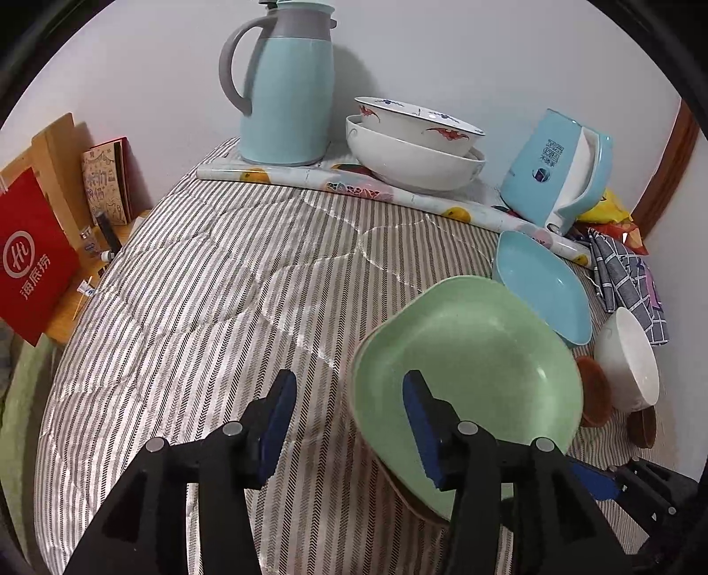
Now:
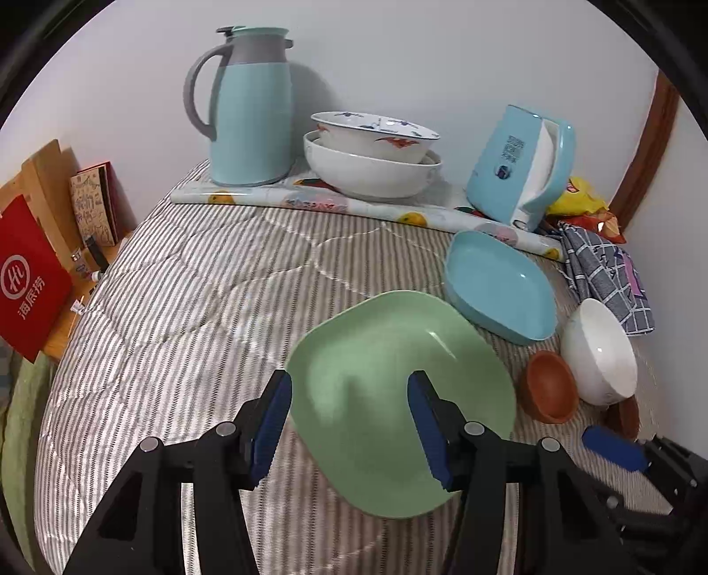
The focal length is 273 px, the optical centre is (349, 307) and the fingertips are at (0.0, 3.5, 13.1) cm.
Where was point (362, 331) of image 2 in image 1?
[427, 322]
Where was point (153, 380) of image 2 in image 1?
[179, 375]
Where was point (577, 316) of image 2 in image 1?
[612, 323]
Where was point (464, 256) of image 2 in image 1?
[508, 256]
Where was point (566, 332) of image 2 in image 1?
[600, 339]
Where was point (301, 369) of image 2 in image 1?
[361, 363]
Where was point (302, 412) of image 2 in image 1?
[362, 406]
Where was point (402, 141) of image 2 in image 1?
[452, 133]
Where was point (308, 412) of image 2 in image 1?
[368, 406]
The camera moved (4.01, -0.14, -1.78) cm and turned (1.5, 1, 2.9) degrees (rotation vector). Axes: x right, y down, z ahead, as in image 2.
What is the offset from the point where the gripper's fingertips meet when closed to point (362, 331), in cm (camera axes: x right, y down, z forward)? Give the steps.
Match in image 1: (427, 322)
Lens distortion: small
Corrected for the turn = (427, 322) rotated by (-1.5, -1, -2.9) degrees = (423, 325)
Disparity in x = 423 - 362 = 61 px
Pixels from centre = 423 - 349 = 74 px
Depth = (focal length * move right - pixels from centre * move ahead) / disparity = (273 * 4.01 - 74 * (-1.78)) / 61 = (1094.73 - (-131.72)) / 61 = 1226.45 / 61 = 20.1 cm
Right of the camera = (x - centre x) * depth / focal length = (362 - 349) * 20.1 / 273 = 1.0 cm
Down from the camera = (y - centre y) * depth / focal length = (331 - 307) * 20.1 / 273 = 1.8 cm
Offset = (right, down, depth) - fingertips = (1.0, 1.8, 20.1) - (0.0, 3.5, 13.1) = (1.0, -1.7, 7.0) cm
Between the fingers? no
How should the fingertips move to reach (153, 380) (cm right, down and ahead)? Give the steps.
Match in image 1: (179, 375)
Lens distortion: too large to triangulate
Estimated depth ≈ 16.9 cm
Right of the camera ≈ -15.5 cm
Down from the camera ≈ 5.7 cm
Offset = (right, down, depth) - fingertips = (-15.5, 5.7, 16.9) - (0.0, 3.5, 13.1) = (-15.5, 2.2, 3.8) cm
Between the fingers? no
